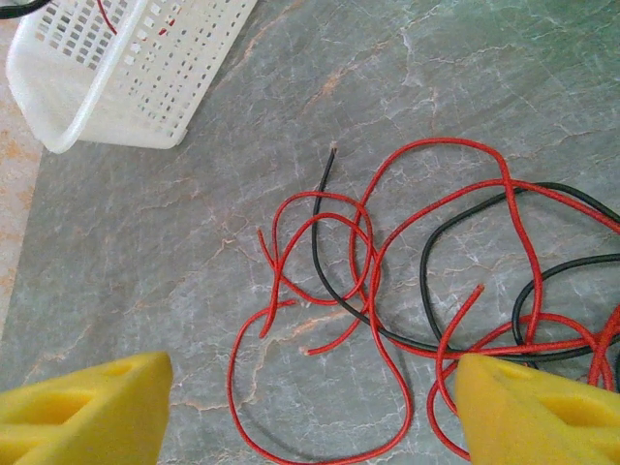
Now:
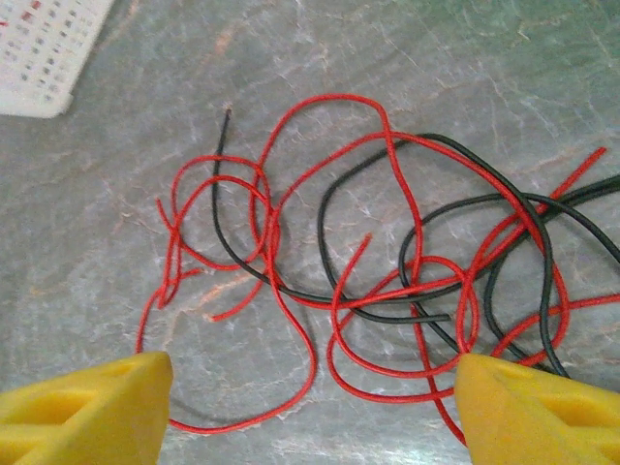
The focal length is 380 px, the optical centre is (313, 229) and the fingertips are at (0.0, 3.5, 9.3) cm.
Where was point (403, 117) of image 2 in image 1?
[520, 164]
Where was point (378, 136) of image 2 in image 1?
[493, 183]
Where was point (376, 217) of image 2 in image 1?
[485, 265]
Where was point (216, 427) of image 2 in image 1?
[301, 462]
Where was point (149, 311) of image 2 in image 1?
[243, 336]
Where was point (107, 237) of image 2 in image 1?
[208, 261]
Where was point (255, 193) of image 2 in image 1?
[356, 231]
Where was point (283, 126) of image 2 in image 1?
[387, 166]
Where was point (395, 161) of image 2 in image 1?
[515, 210]
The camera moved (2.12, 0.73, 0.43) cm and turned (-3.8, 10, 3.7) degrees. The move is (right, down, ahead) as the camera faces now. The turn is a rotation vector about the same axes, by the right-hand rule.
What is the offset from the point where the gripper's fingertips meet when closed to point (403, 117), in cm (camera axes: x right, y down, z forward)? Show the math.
In image 1: (520, 164)
Lens distortion: small
Corrected for the turn = (520, 164) rotated by (3.8, -10, -3.7) degrees = (438, 133)
Parallax in x = 438 - 403 = 35 px
Pixels from centre = 438 - 313 = 125 px
Depth = (focal length * move right - pixels from centre * move ahead) / parallax = (380 * 2.12 - 125 * 0.43) / 35 = (805.6 - 53.75) / 35 = 751.85 / 35 = 21.5 cm
Right of the camera = (x - centre x) * depth / focal length = (403 - 313) * 21.5 / 380 = 5.1 cm
Down from the camera = (y - centre y) * depth / focal length = (117 - 229) * 21.5 / 380 = -6.3 cm
Offset = (right, down, depth) - fingertips = (5.1, -6.3, 21.5) - (0.0, 3.5, 9.3) = (5.1, -9.8, 12.2) cm
Between the fingers? no
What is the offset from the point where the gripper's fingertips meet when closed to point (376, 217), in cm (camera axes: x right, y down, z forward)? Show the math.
In image 1: (485, 265)
Lens distortion: small
Corrected for the turn = (485, 265) rotated by (3.8, -10, -3.7) degrees = (411, 230)
Parallax in x = 411 - 376 = 35 px
Pixels from centre = 411 - 313 = 98 px
Depth = (focal length * move right - pixels from centre * move ahead) / parallax = (380 * 2.12 - 98 * 0.43) / 35 = (805.6 - 42.14) / 35 = 763.46 / 35 = 21.8 cm
Right of the camera = (x - centre x) * depth / focal length = (376 - 313) * 21.8 / 380 = 3.6 cm
Down from the camera = (y - centre y) * depth / focal length = (217 - 229) * 21.8 / 380 = -0.7 cm
Offset = (right, down, depth) - fingertips = (3.6, -0.7, 21.8) - (0.0, 3.5, 9.3) = (3.6, -4.2, 12.5) cm
Between the fingers? no
